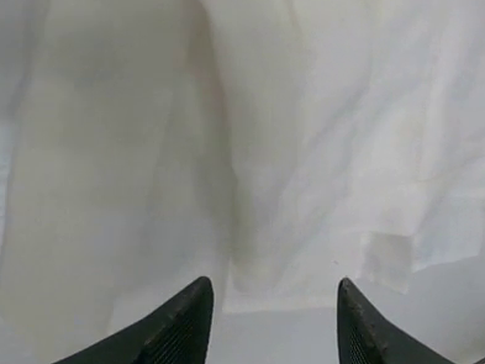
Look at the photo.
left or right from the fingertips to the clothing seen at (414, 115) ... Right
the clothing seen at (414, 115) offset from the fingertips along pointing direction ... 5.7 in
